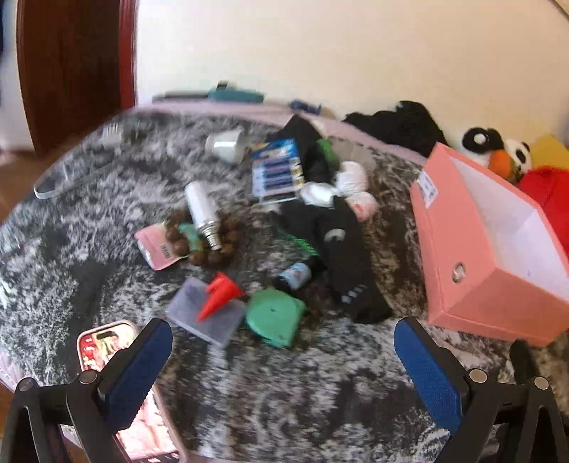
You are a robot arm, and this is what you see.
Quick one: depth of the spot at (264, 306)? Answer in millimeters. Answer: 254 mm
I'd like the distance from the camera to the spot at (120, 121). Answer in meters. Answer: 0.508 m
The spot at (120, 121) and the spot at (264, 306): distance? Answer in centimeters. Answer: 60.9 cm
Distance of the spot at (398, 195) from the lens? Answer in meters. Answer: 0.467 m
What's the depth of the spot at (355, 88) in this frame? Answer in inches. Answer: 26.2 in
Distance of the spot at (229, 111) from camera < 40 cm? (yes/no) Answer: no
